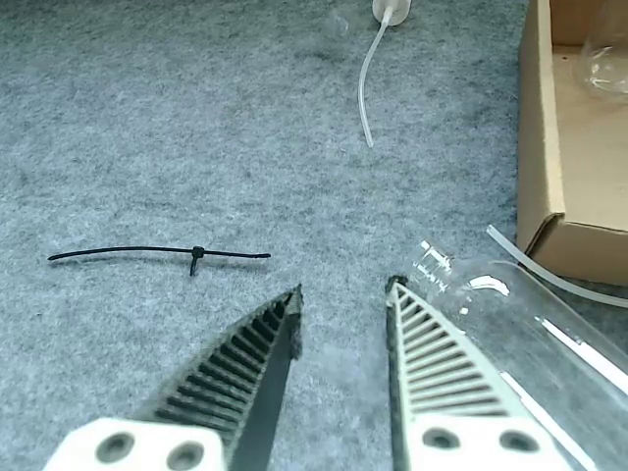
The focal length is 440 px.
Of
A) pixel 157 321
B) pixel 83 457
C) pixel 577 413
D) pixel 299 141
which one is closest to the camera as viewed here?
pixel 83 457

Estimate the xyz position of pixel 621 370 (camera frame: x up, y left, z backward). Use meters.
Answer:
(-0.050, -0.113, -0.163)

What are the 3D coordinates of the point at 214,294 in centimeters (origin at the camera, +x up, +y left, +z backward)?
(-2.7, 4.5, -19.7)

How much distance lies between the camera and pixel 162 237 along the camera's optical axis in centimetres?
21.6

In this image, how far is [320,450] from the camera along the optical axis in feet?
0.53

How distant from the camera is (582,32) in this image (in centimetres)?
24.7

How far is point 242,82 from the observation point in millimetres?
268

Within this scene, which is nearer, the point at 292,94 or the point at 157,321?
the point at 157,321

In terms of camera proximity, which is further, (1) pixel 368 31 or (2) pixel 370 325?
(1) pixel 368 31

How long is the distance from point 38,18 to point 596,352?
410 mm

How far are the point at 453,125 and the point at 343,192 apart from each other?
2.76 inches

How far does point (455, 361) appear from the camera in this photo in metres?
0.10

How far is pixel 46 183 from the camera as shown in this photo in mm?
244

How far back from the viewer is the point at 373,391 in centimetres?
16.9

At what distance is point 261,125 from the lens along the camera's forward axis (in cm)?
24.8

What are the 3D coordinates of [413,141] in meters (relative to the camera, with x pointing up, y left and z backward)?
(0.048, -0.051, -0.229)

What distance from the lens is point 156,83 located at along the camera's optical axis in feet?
0.91

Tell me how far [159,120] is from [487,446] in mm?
244

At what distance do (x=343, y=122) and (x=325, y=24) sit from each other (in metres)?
0.09

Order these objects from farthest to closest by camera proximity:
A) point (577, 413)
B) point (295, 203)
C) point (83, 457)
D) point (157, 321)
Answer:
point (295, 203), point (157, 321), point (577, 413), point (83, 457)

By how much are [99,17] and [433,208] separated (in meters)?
0.28

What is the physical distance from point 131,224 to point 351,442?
146 millimetres

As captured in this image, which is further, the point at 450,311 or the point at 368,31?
the point at 368,31
